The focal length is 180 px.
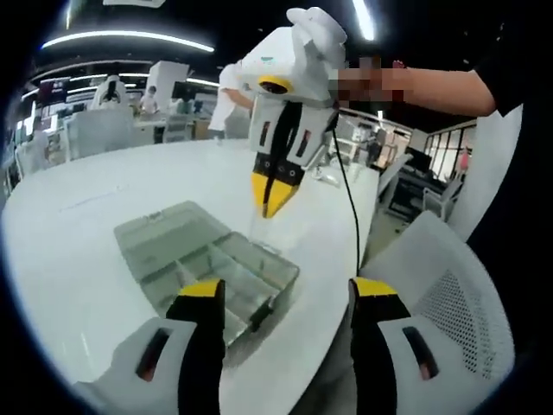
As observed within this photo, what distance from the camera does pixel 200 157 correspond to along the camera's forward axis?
747mm

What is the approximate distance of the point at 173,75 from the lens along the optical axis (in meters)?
3.25

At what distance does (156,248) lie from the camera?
0.665 ft

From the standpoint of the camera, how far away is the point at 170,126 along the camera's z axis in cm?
241.6

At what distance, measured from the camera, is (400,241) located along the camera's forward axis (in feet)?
0.83

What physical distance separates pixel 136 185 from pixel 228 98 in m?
1.30

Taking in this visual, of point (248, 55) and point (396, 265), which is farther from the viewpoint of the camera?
point (396, 265)

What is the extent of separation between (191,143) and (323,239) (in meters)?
1.02

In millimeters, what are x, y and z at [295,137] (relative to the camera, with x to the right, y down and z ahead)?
(11, -60, 168)

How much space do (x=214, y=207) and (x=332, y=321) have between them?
335mm

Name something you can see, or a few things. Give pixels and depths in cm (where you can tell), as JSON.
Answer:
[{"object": "faint divider", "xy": [256, 226]}, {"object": "box", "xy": [207, 258], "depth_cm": 22.6}]

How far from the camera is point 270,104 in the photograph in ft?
0.55

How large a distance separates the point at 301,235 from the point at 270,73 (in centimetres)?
31.8

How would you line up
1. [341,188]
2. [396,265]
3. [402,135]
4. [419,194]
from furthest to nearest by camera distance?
[402,135], [419,194], [341,188], [396,265]

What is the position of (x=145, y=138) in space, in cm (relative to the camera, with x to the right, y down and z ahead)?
(-211.9, -94.7, 208.4)

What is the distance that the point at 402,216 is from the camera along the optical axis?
258.6 cm

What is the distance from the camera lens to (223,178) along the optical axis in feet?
1.88

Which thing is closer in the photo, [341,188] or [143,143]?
[341,188]
